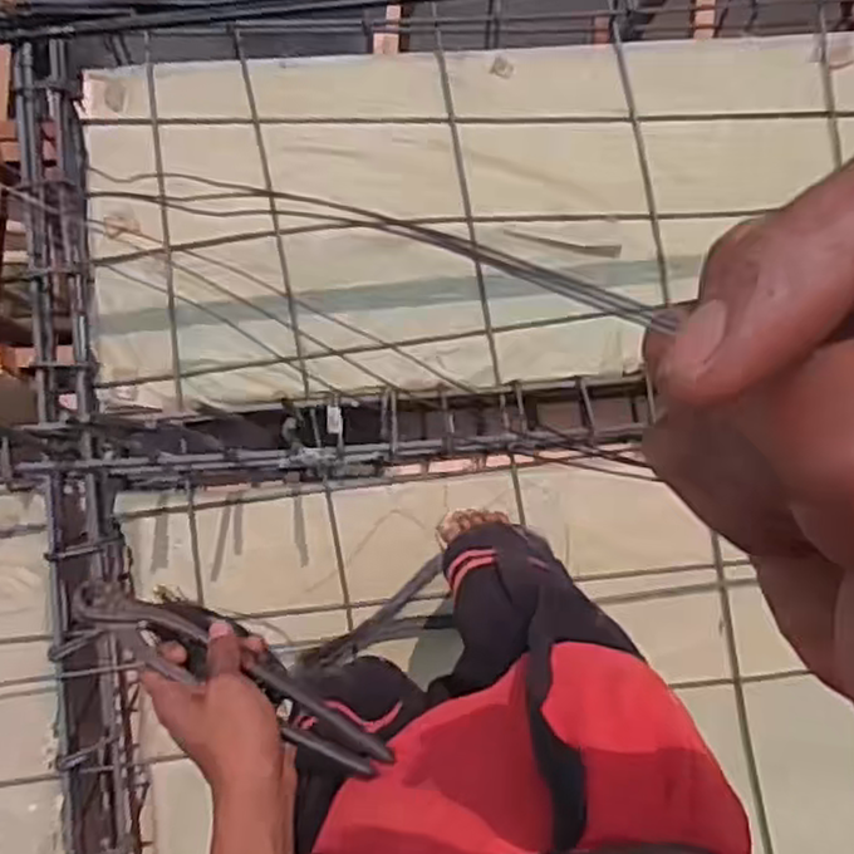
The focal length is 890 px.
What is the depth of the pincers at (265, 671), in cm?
55.0
